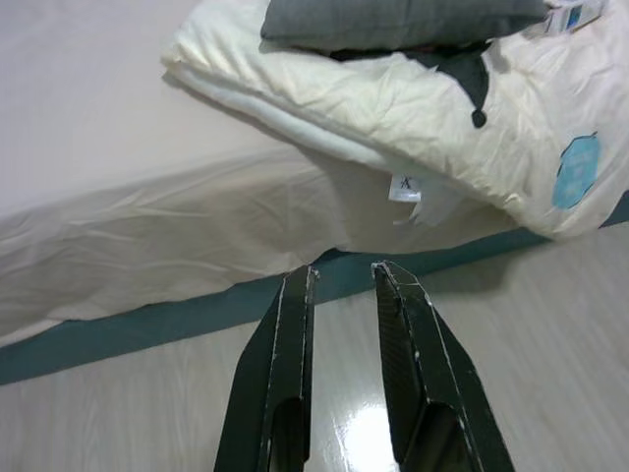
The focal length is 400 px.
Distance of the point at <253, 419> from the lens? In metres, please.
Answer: 0.06 metres
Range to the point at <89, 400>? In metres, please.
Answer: 0.78 metres
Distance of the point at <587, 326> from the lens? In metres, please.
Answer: 0.84 metres
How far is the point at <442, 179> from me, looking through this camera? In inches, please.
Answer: 19 inches
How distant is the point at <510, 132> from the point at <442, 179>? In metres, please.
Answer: 0.10 metres
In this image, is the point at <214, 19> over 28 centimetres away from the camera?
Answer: yes
